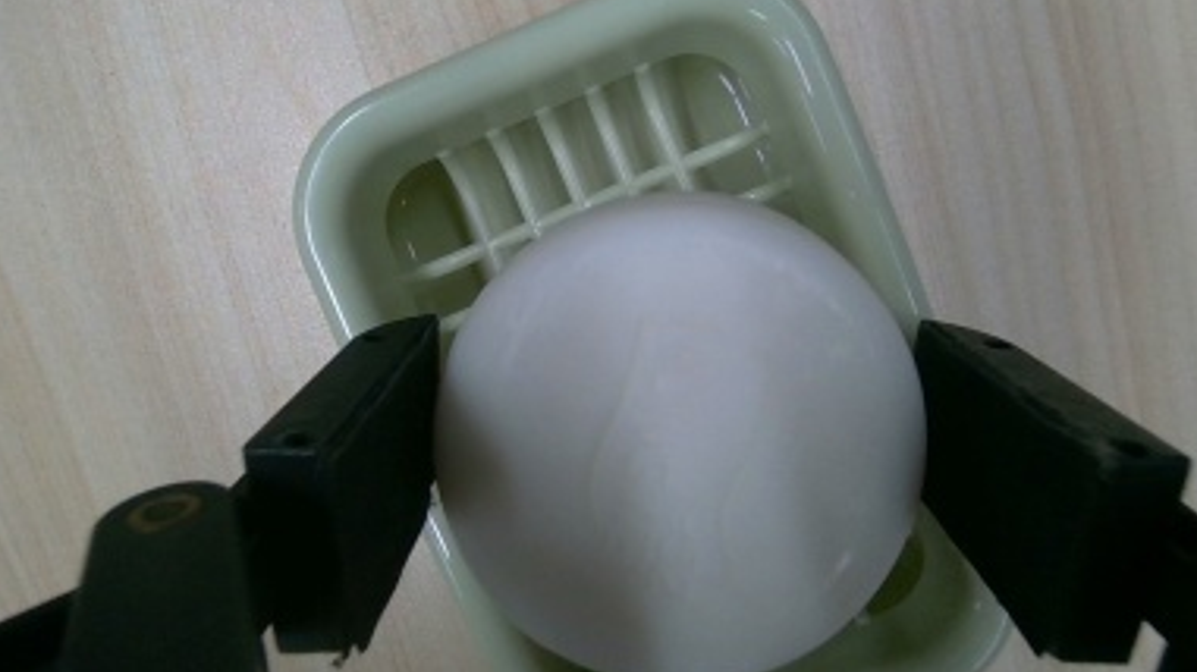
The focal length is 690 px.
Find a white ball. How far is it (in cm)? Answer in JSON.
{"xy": [683, 422], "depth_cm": 6.9}
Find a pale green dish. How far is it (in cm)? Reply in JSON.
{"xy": [664, 89], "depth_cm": 11.3}
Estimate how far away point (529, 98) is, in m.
0.10
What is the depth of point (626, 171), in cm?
11.1
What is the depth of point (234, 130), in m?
0.13
